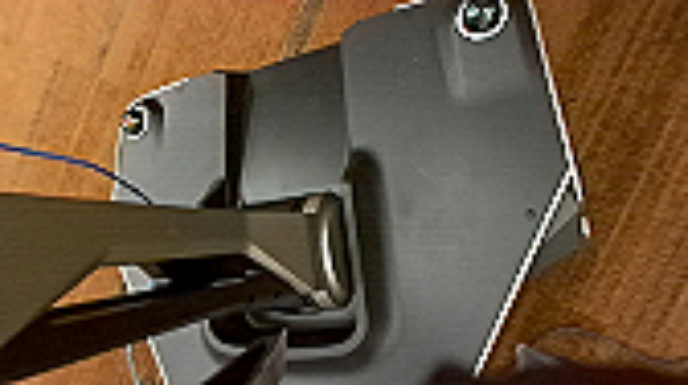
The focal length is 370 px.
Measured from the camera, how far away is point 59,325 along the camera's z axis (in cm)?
18.3

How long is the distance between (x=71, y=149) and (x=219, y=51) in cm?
55.5

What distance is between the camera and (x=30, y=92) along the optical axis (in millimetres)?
1168

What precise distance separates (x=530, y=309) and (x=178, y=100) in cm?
65.2

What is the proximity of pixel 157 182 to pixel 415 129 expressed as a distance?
0.387m

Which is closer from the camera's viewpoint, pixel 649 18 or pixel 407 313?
pixel 407 313

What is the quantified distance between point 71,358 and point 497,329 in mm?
331

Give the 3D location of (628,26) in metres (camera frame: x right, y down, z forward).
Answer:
(0.451, -0.263, 0.584)

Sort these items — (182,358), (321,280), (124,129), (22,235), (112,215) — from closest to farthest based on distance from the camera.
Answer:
(22,235), (112,215), (321,280), (182,358), (124,129)

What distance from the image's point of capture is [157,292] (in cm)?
24.6

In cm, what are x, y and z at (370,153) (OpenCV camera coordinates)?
(3.2, -4.6, 43.8)

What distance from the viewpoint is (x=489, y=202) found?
381mm

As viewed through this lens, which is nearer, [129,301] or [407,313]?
[129,301]

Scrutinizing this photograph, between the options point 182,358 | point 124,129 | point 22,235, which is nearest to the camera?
point 22,235

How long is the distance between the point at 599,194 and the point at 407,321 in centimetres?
41.6

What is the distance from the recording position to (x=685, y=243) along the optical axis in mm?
540

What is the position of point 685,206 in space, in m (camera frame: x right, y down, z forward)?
(0.504, 0.021, 0.543)

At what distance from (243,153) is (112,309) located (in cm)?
36.0

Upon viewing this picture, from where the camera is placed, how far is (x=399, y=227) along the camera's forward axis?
0.403 m

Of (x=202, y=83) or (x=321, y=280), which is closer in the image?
(x=321, y=280)

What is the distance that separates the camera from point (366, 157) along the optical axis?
0.438 meters

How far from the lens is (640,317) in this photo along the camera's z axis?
552mm

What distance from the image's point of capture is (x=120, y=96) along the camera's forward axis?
100.6 centimetres
